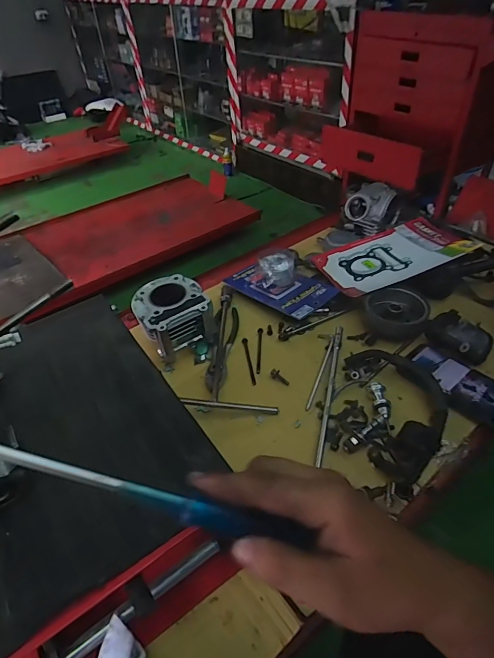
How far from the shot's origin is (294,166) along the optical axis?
8.464ft

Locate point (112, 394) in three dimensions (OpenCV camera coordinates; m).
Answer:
(-0.148, 0.071, 0.444)

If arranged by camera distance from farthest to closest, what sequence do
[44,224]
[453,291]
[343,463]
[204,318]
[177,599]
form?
[44,224] → [453,291] → [204,318] → [343,463] → [177,599]

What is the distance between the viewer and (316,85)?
2185mm

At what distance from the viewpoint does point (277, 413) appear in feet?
1.951

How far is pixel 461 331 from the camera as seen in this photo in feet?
2.141

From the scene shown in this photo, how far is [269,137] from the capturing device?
8.792 feet

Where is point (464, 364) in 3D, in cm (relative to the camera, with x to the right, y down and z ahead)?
(33.7, 5.5, 62.7)

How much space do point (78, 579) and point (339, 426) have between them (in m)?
0.370

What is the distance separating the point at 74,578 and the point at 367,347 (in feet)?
1.725

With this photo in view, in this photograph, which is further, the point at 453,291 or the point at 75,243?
the point at 75,243

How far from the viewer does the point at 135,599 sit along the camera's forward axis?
12.24 inches

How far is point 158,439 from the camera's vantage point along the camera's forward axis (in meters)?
0.389

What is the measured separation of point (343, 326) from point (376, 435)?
0.219 meters

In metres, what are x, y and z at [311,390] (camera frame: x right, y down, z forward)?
(0.099, 0.096, 0.627)

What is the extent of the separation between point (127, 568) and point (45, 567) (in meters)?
0.064

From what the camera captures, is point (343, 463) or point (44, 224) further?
point (44, 224)

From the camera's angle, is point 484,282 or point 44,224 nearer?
point 484,282

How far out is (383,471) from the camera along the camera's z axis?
0.516 metres

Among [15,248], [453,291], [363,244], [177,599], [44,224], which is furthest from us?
[44,224]

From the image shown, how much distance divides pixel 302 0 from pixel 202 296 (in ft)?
6.929

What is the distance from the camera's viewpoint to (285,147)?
2588 mm

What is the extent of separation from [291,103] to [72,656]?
8.639ft
